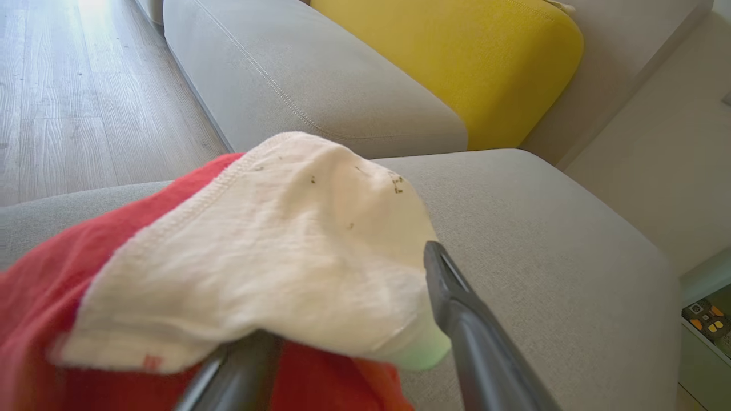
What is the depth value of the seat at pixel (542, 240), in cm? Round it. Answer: Maybe 43 cm.
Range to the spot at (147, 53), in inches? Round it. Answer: The depth is 45 in.
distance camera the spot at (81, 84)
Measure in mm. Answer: 879 mm or so.
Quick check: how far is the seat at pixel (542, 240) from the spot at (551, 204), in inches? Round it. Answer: About 6 in apart.
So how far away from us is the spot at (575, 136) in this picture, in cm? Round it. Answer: Its depth is about 87 cm.
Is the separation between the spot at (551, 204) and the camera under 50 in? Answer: yes
